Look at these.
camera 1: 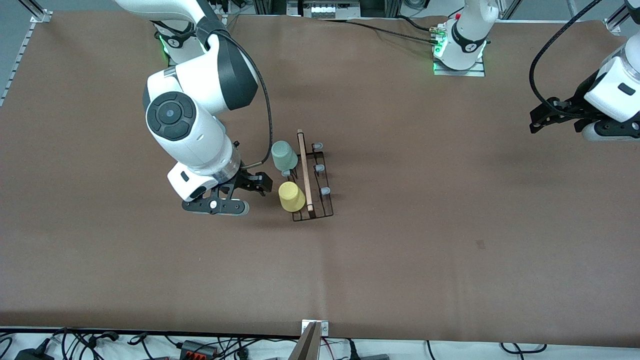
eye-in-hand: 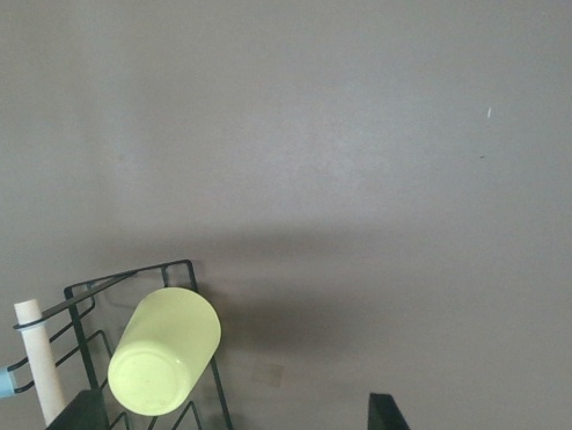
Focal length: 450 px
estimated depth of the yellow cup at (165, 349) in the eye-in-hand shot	0.294 metres
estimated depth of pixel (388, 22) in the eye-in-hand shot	0.425 metres
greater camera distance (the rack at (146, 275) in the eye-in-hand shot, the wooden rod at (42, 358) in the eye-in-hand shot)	the rack
